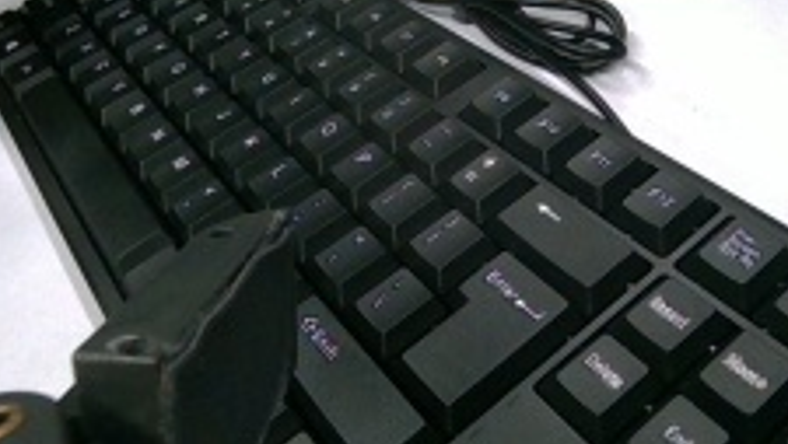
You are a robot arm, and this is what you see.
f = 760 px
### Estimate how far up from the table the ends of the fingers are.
6.6 cm

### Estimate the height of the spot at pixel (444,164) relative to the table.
2.0 cm

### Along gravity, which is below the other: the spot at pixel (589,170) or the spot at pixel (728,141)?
the spot at pixel (728,141)

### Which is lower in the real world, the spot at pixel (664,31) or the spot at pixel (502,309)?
the spot at pixel (664,31)

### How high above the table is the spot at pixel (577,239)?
2.2 cm

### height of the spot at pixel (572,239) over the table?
2.2 cm

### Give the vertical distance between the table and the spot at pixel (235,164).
1.9 cm

